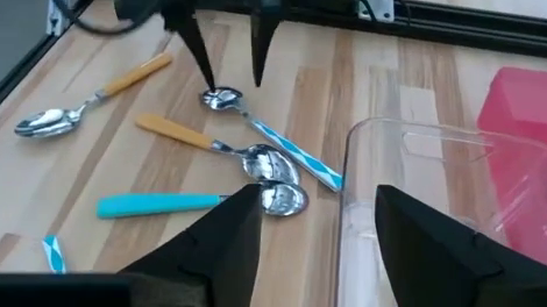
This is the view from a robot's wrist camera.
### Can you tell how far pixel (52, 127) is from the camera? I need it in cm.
39.2 centimeters.

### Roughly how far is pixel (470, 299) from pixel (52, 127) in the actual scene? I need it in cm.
42.3 centimeters.

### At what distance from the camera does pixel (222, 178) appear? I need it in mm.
381 millimeters.

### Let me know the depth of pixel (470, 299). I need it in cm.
6.1 centimeters.

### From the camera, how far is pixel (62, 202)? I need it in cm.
35.7 centimeters.

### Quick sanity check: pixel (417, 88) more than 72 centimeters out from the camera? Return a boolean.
False

